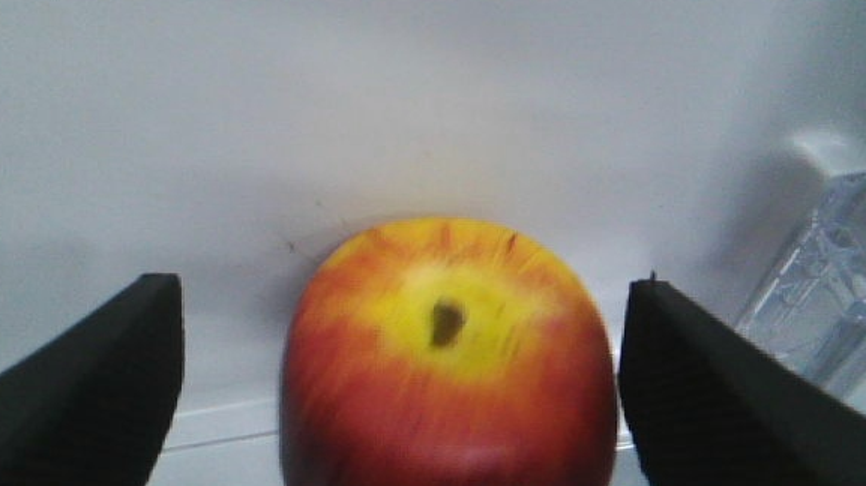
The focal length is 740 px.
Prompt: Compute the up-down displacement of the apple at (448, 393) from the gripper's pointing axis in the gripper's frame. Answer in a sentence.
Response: Go 0.4 inches down.

